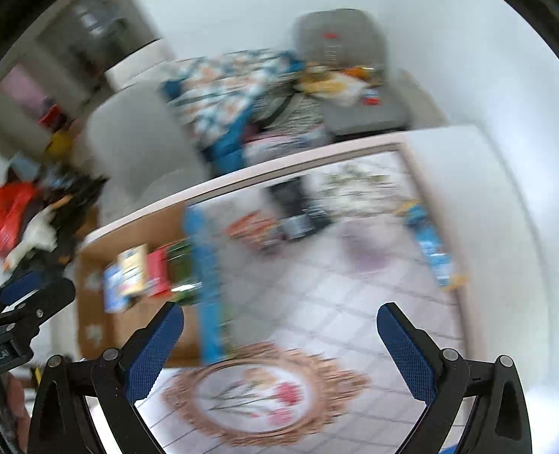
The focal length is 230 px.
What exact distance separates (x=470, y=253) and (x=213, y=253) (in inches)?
19.05

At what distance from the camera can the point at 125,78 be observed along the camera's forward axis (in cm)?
87.8

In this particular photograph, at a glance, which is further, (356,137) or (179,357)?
(356,137)

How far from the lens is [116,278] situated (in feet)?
1.331

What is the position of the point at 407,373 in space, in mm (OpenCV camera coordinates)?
(51, 58, 69)

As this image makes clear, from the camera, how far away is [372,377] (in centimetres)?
29.5

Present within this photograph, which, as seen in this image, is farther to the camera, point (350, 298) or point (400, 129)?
point (400, 129)

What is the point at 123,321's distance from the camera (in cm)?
40.1

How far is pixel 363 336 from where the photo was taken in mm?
323

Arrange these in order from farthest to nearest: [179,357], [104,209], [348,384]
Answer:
[104,209], [179,357], [348,384]

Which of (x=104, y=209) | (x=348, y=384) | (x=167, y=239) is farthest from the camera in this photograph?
(x=104, y=209)

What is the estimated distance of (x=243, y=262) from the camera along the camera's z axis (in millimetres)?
403

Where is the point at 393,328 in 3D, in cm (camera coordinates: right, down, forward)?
(4.9, 4.3, 8.5)

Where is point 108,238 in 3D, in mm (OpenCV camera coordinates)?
(-338, 19, 369)

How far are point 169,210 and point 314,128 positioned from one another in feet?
2.459

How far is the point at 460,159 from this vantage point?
385 millimetres

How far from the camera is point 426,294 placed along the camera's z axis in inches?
12.67

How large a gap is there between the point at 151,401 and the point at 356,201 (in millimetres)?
585

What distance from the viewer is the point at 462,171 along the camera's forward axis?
37.6cm

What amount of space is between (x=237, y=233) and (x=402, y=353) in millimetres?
326

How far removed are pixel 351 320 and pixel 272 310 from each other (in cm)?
13.0

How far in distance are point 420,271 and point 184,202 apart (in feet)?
1.325
